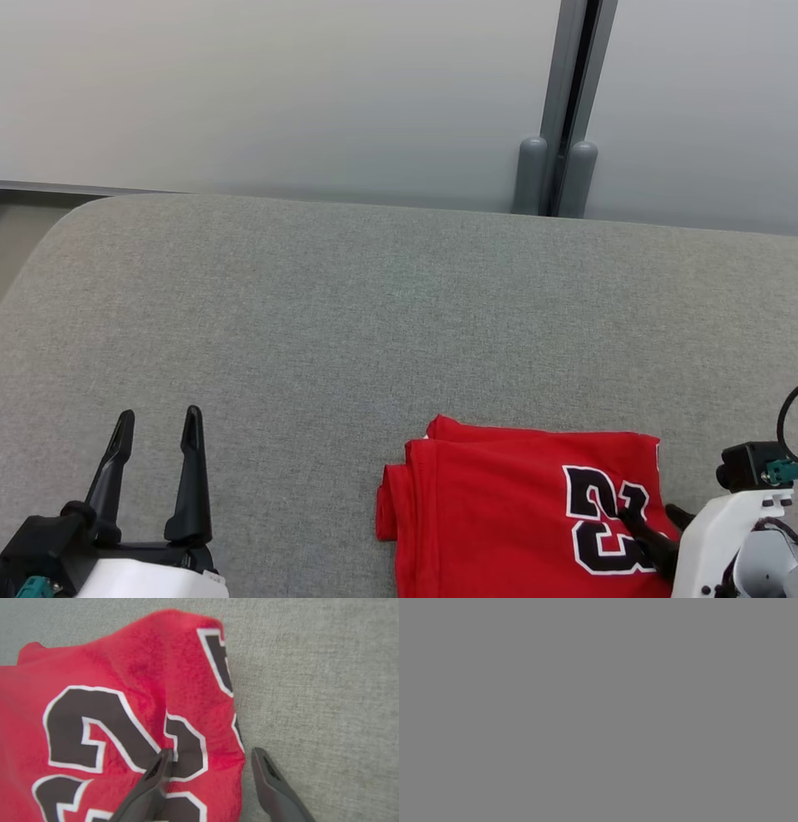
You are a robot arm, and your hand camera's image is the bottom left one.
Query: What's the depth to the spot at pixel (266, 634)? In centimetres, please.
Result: Approximately 11.4 cm.
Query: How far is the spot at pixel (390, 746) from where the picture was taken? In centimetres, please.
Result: Approximately 7.5 cm.
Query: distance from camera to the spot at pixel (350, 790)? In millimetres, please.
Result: Approximately 75 mm.
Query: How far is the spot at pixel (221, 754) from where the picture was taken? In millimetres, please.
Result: Approximately 94 mm.
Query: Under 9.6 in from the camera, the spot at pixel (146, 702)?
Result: Yes.
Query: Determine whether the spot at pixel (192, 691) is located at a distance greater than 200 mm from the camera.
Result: No.
